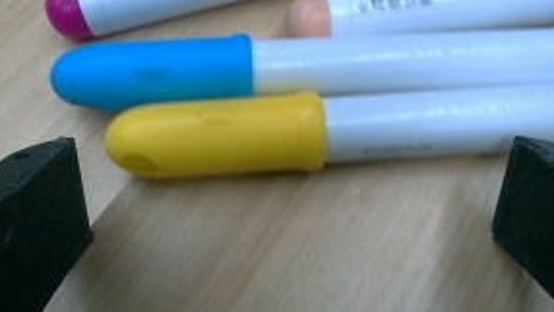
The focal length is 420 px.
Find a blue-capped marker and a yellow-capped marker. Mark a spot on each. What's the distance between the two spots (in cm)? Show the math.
Blue-capped marker: at (169, 70), depth ≈ 9.6 cm
Yellow-capped marker: at (237, 134), depth ≈ 9.0 cm
Gap in the image plane ≈ 2.2 cm
Depth gap = 9.6 - 9.0 = 0.6 cm
Distance = sqrt(gap in the image plane^2 + depth gap^2) = sqrt(2.2^2 + 0.6^2) = 2.3 cm
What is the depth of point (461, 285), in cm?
9.1
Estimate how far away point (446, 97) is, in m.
0.10
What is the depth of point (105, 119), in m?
0.11
